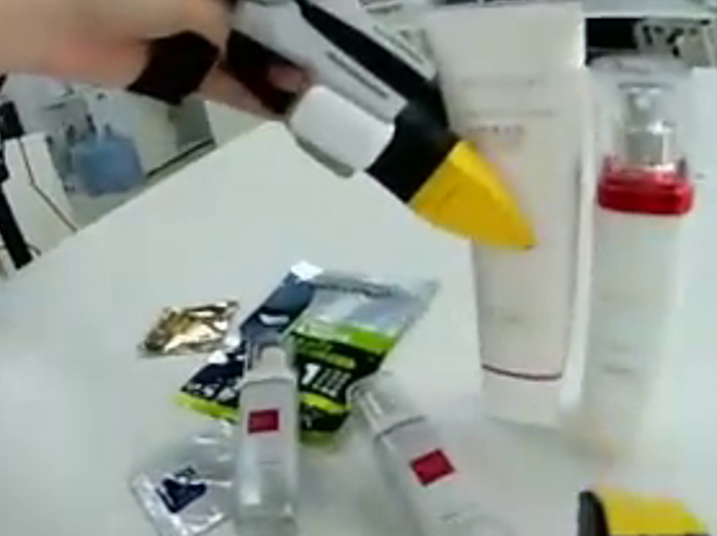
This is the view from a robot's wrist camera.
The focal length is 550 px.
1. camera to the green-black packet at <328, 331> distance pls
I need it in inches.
13.5 inches, roughly.
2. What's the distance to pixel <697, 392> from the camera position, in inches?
Approximately 9.2 inches.
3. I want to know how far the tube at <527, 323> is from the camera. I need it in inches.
It's 8.7 inches away.
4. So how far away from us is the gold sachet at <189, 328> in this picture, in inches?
That's 15.1 inches.
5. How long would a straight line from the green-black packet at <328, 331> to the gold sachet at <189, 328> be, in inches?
approx 4.4 inches
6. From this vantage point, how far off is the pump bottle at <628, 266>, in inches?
It's about 7.0 inches away.
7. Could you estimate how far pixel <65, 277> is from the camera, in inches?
20.3 inches from the camera.
